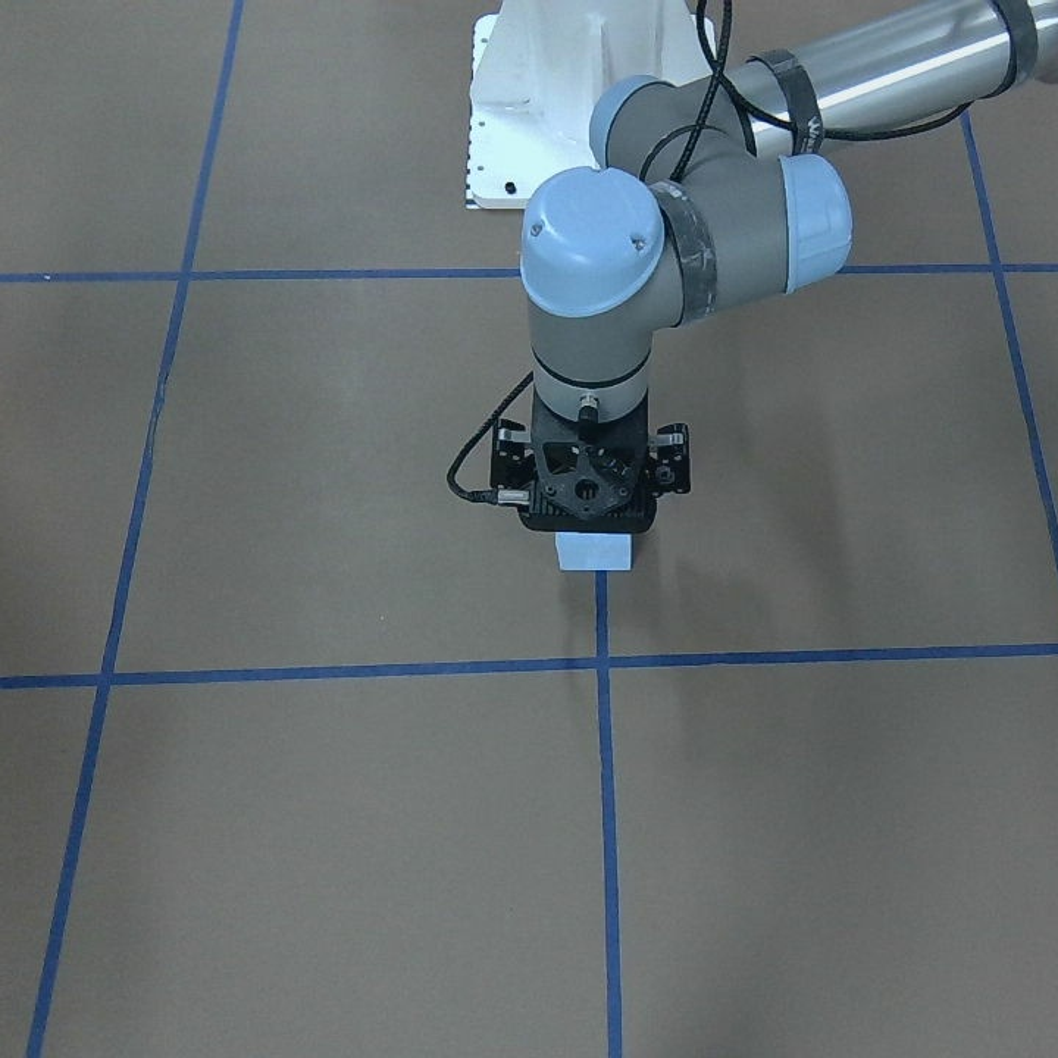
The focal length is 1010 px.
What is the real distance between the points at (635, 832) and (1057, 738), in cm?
35.0
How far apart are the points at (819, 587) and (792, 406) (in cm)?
17.8
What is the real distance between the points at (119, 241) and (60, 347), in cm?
12.6
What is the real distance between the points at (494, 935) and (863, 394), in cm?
56.9
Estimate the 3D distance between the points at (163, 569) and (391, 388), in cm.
24.8
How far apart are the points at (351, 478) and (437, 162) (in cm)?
36.7
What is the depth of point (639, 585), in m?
0.862
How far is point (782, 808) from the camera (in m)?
0.789
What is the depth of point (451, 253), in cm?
100.3
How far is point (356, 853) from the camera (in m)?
0.765
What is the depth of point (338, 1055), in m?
0.708
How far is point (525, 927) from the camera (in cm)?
75.0
